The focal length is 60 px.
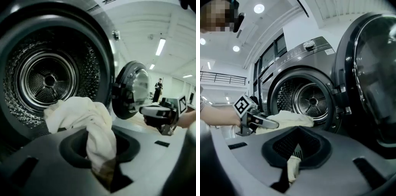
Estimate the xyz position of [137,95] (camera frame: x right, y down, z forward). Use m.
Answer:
(0.238, -0.015, 0.307)

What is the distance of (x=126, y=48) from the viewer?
2350mm

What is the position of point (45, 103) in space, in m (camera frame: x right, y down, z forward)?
(-0.475, 0.055, 0.414)

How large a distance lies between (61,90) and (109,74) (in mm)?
496

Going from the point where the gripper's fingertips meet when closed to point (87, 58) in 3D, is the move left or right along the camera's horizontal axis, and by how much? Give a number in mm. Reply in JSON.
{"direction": "left", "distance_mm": 92}

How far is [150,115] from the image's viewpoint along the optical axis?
5.59 inches

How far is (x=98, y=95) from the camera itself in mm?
347

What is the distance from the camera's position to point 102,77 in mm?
296

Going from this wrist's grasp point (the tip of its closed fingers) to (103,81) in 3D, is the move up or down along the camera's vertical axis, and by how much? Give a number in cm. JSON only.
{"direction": "up", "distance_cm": 13.9}

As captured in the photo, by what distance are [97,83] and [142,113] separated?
1.218 ft

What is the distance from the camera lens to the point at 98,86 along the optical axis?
0.462 m

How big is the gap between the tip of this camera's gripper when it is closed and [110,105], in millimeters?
258

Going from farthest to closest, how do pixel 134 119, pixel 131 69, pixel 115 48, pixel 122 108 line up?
pixel 134 119 → pixel 122 108 → pixel 131 69 → pixel 115 48

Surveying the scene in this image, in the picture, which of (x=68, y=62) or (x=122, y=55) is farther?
(x=122, y=55)

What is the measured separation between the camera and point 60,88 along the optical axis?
20.12 inches

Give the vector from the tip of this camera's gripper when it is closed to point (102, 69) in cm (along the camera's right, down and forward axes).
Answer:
(1.1, -19.4, 15.3)

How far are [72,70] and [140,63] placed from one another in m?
0.592

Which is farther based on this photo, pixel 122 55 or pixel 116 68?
pixel 122 55

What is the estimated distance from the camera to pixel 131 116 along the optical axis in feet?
1.459

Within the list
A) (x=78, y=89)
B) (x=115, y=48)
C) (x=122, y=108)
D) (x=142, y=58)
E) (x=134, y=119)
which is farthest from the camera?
(x=142, y=58)

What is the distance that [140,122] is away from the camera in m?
0.924

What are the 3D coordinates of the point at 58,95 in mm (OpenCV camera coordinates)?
(-393, -24, 508)

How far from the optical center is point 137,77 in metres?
0.297

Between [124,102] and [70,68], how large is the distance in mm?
564

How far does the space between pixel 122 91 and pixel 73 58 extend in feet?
1.783

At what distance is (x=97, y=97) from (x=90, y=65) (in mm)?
270

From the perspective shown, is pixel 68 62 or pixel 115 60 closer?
pixel 115 60
